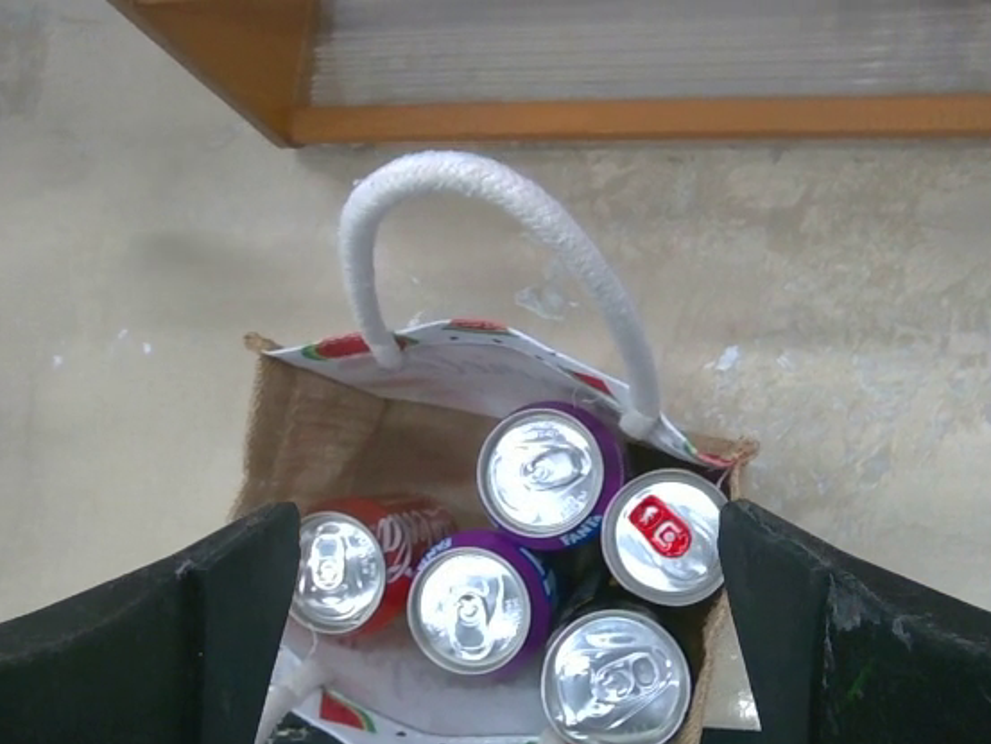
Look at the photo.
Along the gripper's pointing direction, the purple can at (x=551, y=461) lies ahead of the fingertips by 96 millimetres.
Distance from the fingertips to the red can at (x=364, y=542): 175 millimetres.
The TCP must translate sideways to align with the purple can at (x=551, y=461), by 17 millimetres right.
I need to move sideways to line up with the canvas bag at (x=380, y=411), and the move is 77 millimetres left.
